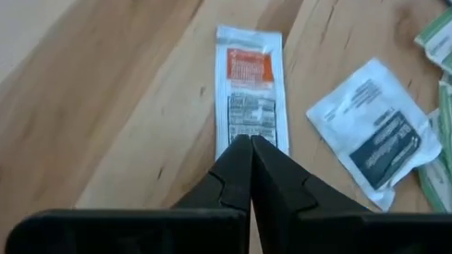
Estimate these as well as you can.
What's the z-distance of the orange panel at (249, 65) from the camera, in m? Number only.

0.134

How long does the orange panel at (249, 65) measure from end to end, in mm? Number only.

21

